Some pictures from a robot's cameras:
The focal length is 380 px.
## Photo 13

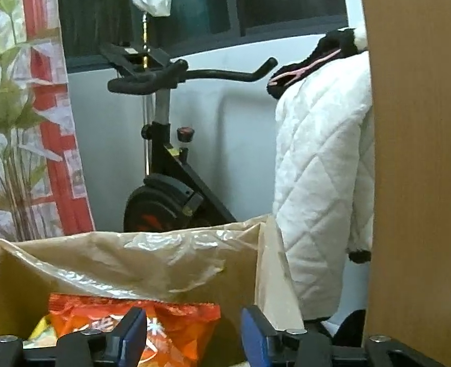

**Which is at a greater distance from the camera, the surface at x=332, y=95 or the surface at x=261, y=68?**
surface at x=261, y=68

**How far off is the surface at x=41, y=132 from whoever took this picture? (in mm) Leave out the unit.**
1025

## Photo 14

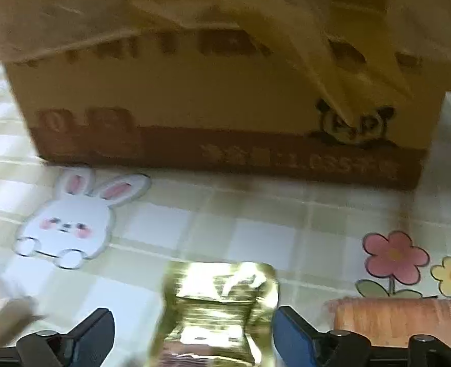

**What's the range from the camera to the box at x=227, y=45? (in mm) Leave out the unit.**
205

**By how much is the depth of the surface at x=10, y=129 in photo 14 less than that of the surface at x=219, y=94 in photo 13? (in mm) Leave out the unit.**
1129

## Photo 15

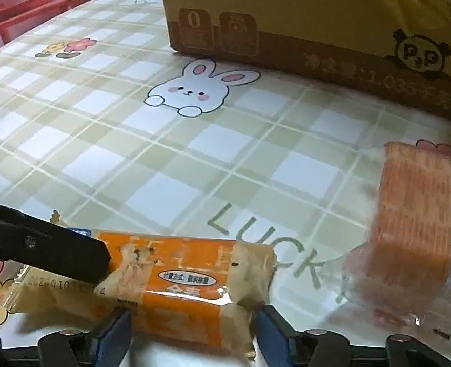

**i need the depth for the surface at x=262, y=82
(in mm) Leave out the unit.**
332

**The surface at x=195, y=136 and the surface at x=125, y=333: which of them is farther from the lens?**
surface at x=195, y=136

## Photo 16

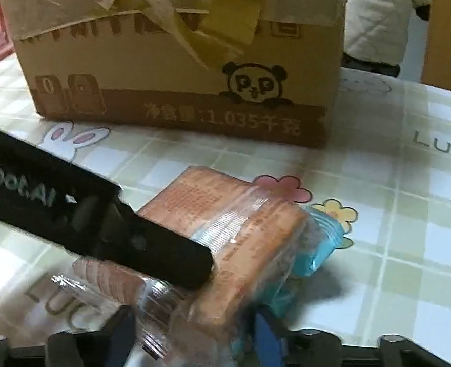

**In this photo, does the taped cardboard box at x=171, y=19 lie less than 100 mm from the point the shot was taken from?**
No

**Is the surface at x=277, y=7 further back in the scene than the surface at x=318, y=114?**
No

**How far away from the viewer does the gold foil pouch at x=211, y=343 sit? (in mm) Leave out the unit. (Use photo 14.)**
175

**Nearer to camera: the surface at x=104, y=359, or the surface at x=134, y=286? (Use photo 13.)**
surface at x=104, y=359

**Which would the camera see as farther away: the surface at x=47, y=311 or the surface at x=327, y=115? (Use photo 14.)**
surface at x=327, y=115

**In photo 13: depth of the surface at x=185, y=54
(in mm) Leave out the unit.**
1623

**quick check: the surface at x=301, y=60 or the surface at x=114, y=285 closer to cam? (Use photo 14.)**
surface at x=301, y=60

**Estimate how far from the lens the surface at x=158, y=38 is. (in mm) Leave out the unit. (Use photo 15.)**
422

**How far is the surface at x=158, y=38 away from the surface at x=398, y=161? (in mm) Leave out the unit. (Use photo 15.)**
331

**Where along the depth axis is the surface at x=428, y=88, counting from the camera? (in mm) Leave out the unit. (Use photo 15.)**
281

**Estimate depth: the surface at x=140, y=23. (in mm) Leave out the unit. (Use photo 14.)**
201

